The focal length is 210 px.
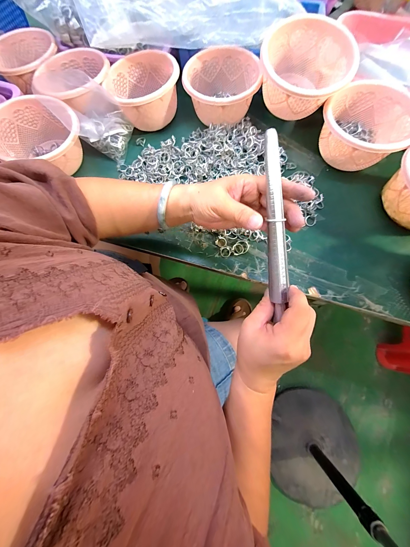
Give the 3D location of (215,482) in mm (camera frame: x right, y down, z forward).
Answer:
(8, 158, 184)

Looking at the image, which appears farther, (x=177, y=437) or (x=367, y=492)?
(x=367, y=492)

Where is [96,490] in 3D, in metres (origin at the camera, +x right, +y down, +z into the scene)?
(-0.063, 0.122, 0.136)

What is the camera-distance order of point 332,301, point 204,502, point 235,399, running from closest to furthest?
point 204,502, point 235,399, point 332,301

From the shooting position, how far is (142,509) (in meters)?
0.148

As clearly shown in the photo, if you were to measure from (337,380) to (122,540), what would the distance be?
104.2cm

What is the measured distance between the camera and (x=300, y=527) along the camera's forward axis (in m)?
0.888

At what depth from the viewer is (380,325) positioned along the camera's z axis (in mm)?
1009

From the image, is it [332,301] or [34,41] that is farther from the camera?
[34,41]

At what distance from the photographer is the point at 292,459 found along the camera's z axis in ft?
2.913

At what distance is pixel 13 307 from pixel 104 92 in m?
0.407

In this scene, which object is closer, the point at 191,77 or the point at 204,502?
the point at 204,502

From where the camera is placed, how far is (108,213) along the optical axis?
0.265 m

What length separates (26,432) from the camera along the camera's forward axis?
13.1cm

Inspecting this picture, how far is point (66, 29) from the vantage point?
0.360 metres

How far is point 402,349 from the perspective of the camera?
88.6 cm

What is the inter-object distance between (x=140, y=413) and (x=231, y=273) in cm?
23.0

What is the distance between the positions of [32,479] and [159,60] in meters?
0.605

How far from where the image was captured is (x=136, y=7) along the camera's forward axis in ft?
0.983

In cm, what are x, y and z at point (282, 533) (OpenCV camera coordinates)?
(27.3, 90.4, 87.0)

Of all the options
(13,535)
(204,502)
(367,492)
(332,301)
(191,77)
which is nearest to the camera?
(13,535)

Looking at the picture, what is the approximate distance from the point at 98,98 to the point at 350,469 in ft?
4.436

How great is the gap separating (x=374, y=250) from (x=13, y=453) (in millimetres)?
470
